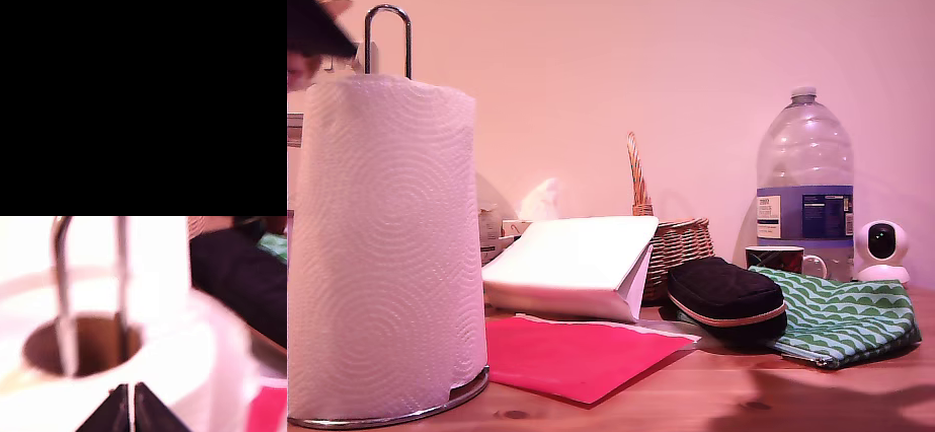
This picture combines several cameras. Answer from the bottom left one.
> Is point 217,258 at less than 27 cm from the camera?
no
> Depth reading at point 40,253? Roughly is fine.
48 cm
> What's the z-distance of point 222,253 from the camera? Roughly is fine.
54 cm
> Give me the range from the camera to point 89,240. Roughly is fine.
48 cm
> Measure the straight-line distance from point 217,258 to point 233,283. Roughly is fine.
4 cm
